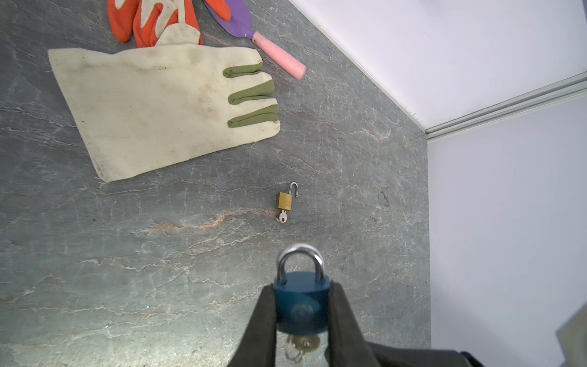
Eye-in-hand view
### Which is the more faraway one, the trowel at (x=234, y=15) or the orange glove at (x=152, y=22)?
The trowel

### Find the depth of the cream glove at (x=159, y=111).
25.4 cm

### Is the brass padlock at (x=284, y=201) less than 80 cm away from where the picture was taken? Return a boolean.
True

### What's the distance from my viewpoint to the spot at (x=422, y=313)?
52.7 cm

